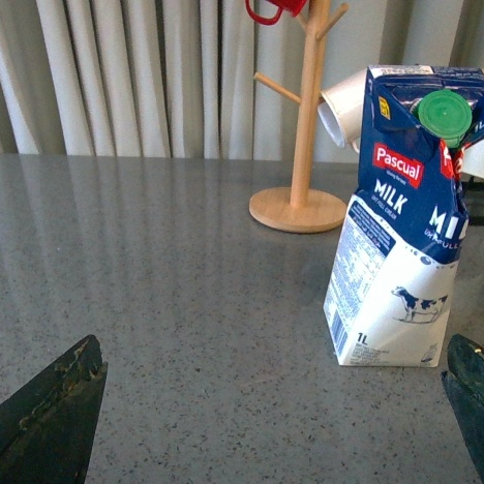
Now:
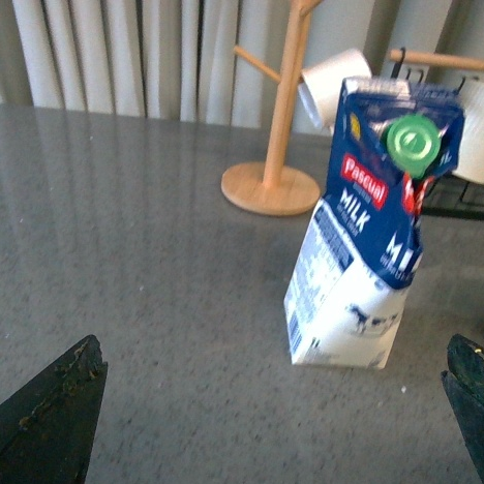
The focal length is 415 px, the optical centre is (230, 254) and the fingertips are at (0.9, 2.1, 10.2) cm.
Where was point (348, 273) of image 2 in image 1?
[390, 256]
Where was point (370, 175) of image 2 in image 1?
[402, 159]
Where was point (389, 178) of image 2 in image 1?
[424, 151]
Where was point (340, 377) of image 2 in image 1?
[392, 377]
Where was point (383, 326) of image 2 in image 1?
[433, 310]
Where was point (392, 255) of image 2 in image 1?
[436, 226]
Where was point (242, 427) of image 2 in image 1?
[293, 428]
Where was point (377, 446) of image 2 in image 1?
[442, 443]
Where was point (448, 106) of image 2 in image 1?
[474, 82]
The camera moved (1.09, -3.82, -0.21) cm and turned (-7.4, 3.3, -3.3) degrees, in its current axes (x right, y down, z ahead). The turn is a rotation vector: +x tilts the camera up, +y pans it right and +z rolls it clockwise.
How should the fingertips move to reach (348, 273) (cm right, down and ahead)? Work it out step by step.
Same point in image 1: (390, 256)
Lens distortion: small
With the camera's turn undone = (390, 256) rotated by (7.4, -3.3, 3.3) degrees = (365, 211)
Disparity in y = 211 - 273 = -62 px
Pixels from centre = 211 - 254 = -43 px
Depth = (focal length * move down - pixels from centre * move ahead) / disparity = (415 * (-3.82) - (-43) * (-0.21)) / (-62) = (-1585.3 - 9.03) / (-62) = -1594.33 / (-62) = 25.7 cm
Right of the camera = (x - centre x) * depth / focal length = (348 - 230) * 25.7 / 415 = 7.3 cm
Down from the camera = (y - centre y) * depth / focal length = (273 - 254) * 25.7 / 415 = 1.2 cm
From the fingertips = (right, down, depth) - fingertips = (7.3, 1.2, 25.7) - (0.9, 2.1, 10.2) = (6.4, -0.9, 15.5) cm
Between the fingers? no
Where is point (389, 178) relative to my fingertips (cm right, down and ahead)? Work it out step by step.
Same point in image 1: (424, 151)
Lens distortion: small
With the camera's turn undone = (424, 151) rotated by (7.4, -3.3, 3.3) degrees = (410, 106)
Disparity in y = 106 - 178 = -72 px
Pixels from centre = 106 - 254 = -148 px
Depth = (focal length * move down - pixels from centre * move ahead) / disparity = (415 * (-3.82) - (-148) * (-0.21)) / (-72) = (-1585.3 - 31.08) / (-72) = -1616.38 / (-72) = 22.4 cm
Right of the camera = (x - centre x) * depth / focal length = (389 - 230) * 22.4 / 415 = 8.6 cm
Down from the camera = (y - centre y) * depth / focal length = (178 - 254) * 22.4 / 415 = -4.1 cm
From the fingertips = (right, down, depth) - fingertips = (8.6, -4.1, 22.4) - (0.9, 2.1, 10.2) = (7.7, -6.2, 12.2) cm
Between the fingers? no
